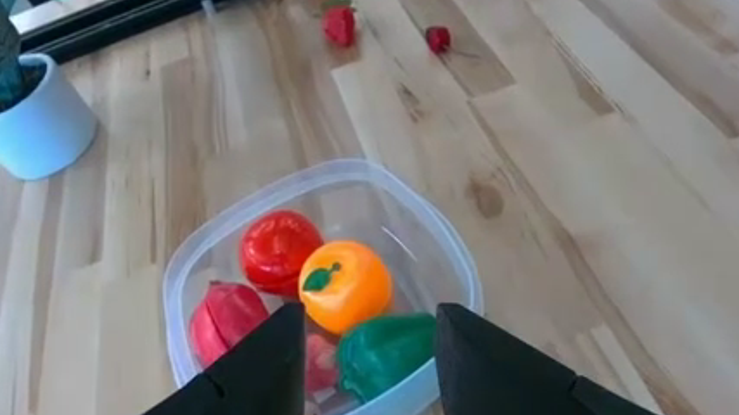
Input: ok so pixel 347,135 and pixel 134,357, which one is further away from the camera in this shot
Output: pixel 347,135
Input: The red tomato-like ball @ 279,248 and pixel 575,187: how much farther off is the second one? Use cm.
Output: 5.1
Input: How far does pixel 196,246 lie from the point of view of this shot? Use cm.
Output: 40.1
